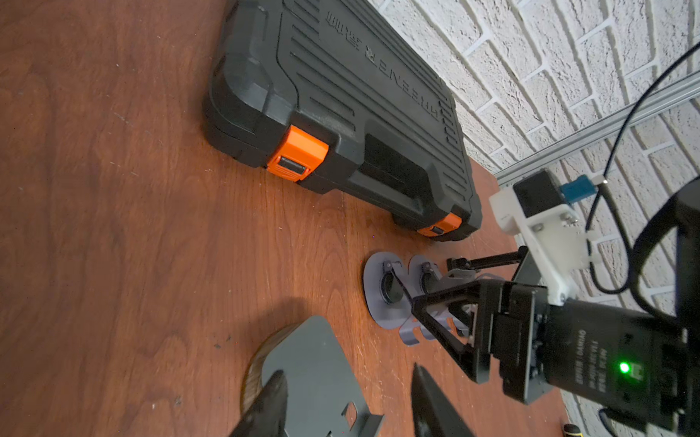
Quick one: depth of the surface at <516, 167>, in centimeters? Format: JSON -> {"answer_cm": 76.1}
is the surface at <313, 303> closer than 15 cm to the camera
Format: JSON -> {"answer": false}
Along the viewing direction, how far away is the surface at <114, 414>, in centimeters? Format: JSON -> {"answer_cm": 14.1}
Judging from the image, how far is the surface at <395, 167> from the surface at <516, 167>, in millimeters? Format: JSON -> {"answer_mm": 628}
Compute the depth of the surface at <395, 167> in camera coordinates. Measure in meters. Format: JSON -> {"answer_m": 0.314}
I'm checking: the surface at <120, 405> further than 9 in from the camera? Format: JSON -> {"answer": false}
